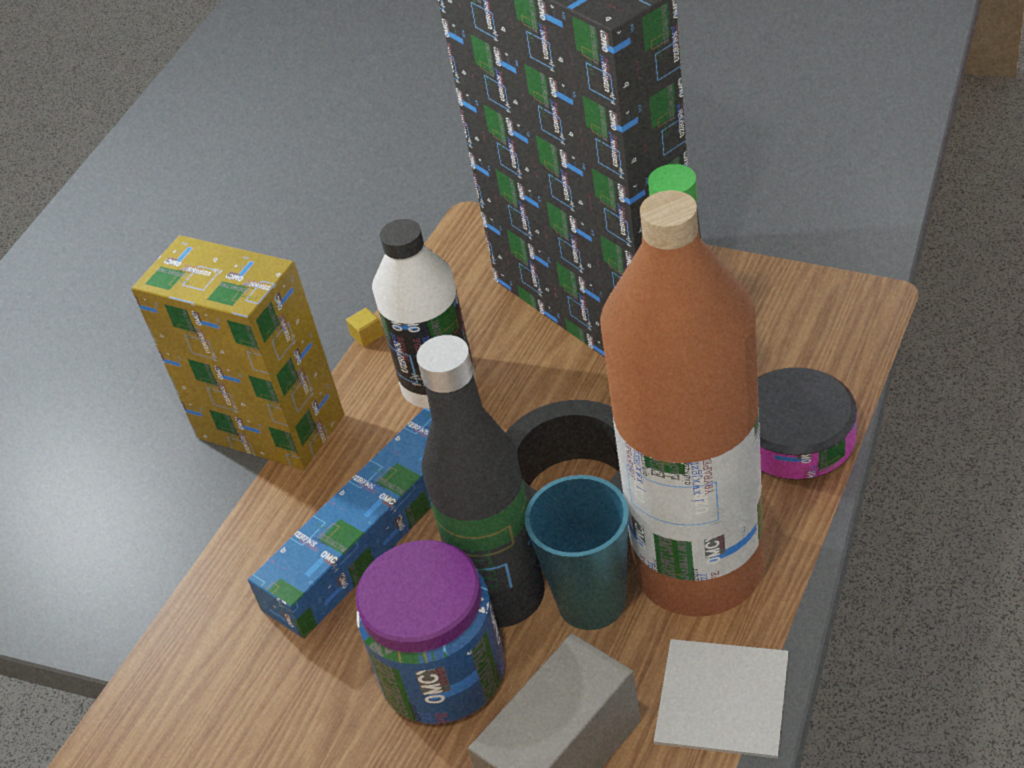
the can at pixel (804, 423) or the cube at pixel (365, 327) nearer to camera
can

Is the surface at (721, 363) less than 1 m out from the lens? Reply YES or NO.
YES

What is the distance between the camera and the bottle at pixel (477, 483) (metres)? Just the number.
0.877

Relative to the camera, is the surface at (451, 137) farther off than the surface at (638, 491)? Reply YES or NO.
YES

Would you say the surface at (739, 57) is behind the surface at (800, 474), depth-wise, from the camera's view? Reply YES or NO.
YES

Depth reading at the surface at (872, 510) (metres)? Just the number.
1.795

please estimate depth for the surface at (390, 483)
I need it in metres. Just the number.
1.032

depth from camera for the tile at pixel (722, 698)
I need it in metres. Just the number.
0.912

